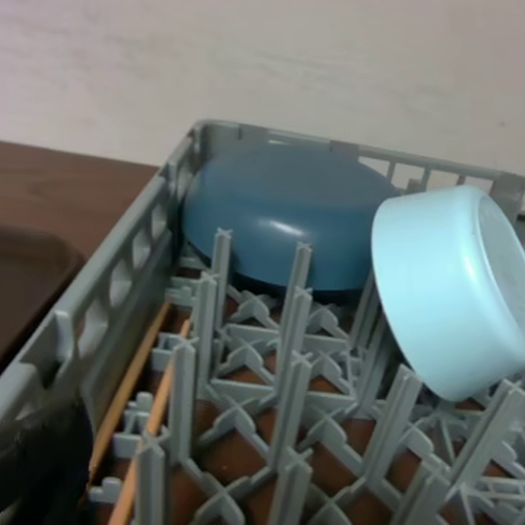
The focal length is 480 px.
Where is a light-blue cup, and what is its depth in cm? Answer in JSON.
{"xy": [454, 277], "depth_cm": 21.1}
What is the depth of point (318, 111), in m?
0.56
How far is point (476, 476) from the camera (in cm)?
26.4
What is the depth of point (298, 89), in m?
0.55
